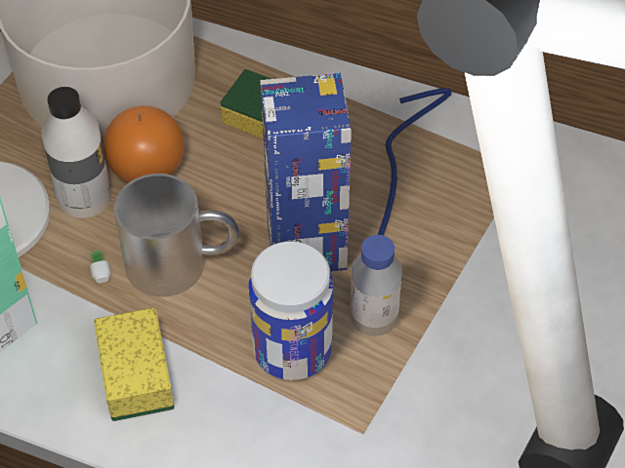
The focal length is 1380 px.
What's the distance to the bottle at (75,155) from the camera position? No need to be exact. Spell it out.
Answer:
One hundred thirty-three centimetres.
Distance, the plug at (100,267) to the bottle at (75,155)? No need to be exact. Spell it out.
Answer:
Eleven centimetres.
What's the depth to the sponge at (133,364)? No need to be exact. Spell it out.
Answer:
One hundred twenty-five centimetres.
Can you tell how far the plug at (100,267) is from the camera? No need to be exact. Spell it out.
Answer:
One hundred thirty-five centimetres.
Figure out the depth difference between point (126,163) and the closer point (528,50)
No need to be exact. Spell it out.
Answer:
Sixty-two centimetres.
How far away does point (196,255) sit from the point where this was shot? No need to be exact. Spell it out.
Answer:
One hundred thirty-three centimetres.
How far is the sponge at (133,364) located from point (126,163)? No need to be exact. Spell it out.
Answer:
Twenty-three centimetres.
